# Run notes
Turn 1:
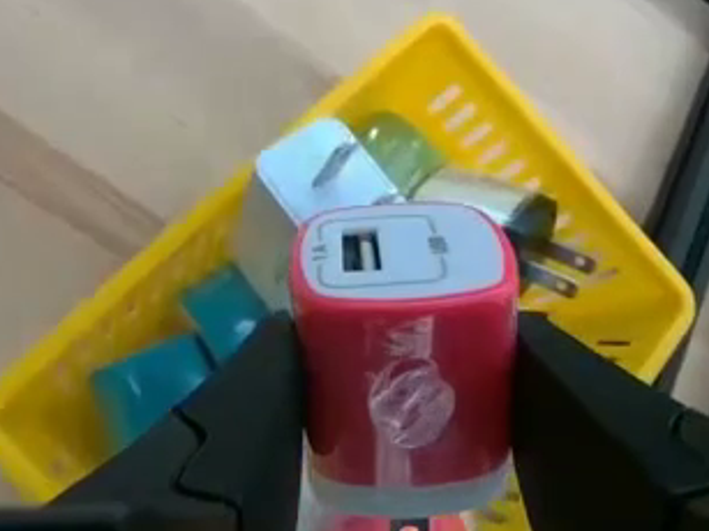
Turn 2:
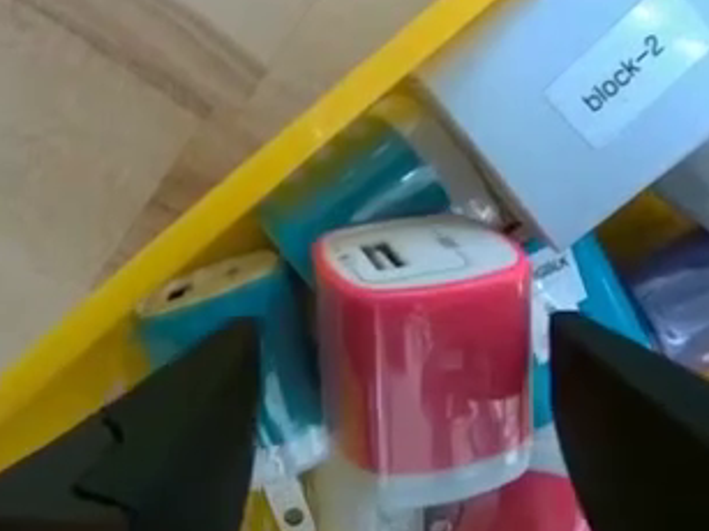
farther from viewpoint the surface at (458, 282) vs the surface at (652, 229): the surface at (652, 229)
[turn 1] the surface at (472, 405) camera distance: 0.095m
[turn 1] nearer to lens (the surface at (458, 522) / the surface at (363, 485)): the surface at (363, 485)
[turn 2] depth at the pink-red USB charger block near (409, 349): 0.092m
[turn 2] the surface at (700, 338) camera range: 0.145m
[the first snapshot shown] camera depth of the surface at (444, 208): 0.104m
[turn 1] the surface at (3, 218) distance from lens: 0.205m
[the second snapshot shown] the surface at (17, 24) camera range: 0.135m
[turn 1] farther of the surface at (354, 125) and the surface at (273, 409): the surface at (354, 125)
